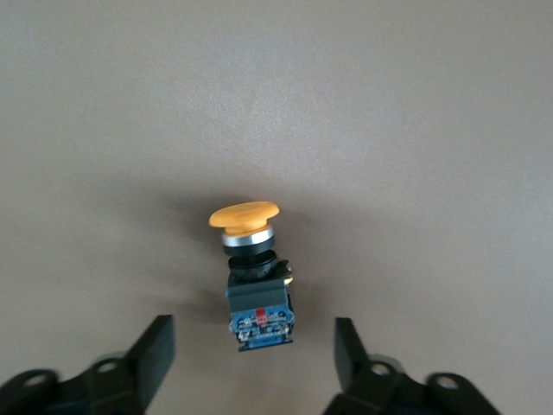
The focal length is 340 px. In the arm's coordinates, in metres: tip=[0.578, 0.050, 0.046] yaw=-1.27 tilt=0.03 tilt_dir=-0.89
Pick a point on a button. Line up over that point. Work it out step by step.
Button: at (250, 269)
Where the gripper would land: (257, 316)
Error right in the picture: about -0.004 m
Error up in the picture: about 0.025 m
Picture right, in the arm's axes = (cos(yaw), sin(yaw)) = (cos(-1.27), sin(-1.27)) = (0.296, -0.955)
Picture up, in the arm's axes = (-sin(yaw), cos(yaw)) = (0.955, 0.296)
Move = error right * picture right + error up * picture up = -0.004 * (0.296, -0.955) + 0.025 * (0.955, 0.296) = (0.023, 0.011) m
New position = tip + move = (0.578, 0.050) + (0.023, 0.011) = (0.601, 0.061) m
Length of the move = sqrt(0.023^2 + 0.011^2) = 0.025 m
Lined up already (within 0.02 m)? 0.025 >= 0.02, so no
